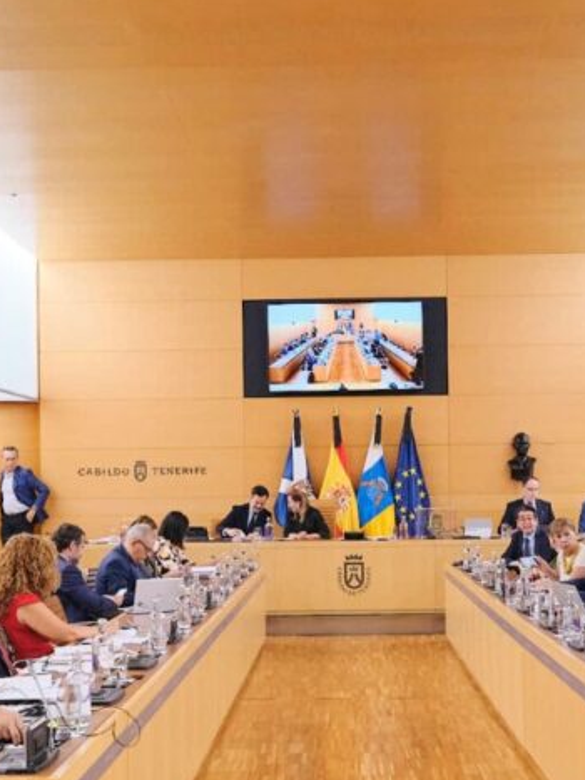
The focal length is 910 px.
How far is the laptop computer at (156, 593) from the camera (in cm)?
514.5
